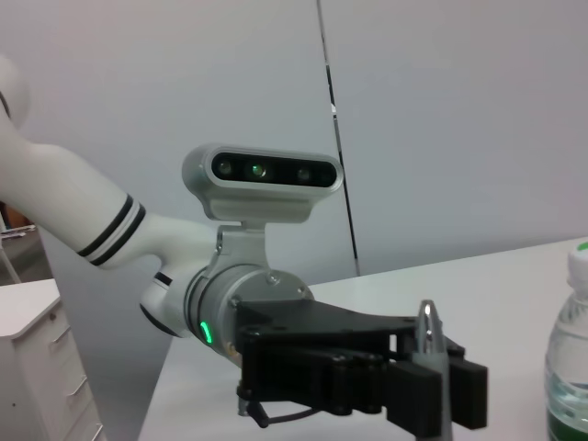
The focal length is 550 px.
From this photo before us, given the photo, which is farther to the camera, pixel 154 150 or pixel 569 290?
pixel 154 150

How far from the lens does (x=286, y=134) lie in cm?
72.8

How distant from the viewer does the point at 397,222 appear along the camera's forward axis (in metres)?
0.768

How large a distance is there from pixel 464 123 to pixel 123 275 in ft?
1.622

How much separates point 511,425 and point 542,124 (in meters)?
0.433

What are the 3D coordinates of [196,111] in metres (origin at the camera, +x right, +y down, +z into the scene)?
(-0.133, -0.142, 0.713)

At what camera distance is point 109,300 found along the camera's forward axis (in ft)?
2.508

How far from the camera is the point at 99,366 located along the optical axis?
31.17 inches

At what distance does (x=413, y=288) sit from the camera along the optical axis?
69.4cm

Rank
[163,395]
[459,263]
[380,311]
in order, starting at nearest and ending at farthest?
1. [163,395]
2. [380,311]
3. [459,263]

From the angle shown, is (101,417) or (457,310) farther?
(101,417)

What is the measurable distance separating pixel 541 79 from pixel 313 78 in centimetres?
28.6

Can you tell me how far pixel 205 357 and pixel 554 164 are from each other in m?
0.509

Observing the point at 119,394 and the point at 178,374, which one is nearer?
the point at 178,374

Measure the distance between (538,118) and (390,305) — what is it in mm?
312

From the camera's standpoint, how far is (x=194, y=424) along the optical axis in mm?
499

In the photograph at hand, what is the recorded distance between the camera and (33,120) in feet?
2.315

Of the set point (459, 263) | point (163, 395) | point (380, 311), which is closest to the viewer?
point (163, 395)

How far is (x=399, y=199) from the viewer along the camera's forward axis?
758mm

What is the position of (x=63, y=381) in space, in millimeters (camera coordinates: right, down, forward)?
(-581, 392, 1381)

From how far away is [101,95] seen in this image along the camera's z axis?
70.2 cm

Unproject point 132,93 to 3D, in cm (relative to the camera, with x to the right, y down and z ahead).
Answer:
(-21.0, -16.2, 70.3)

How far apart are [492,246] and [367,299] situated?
0.215 metres
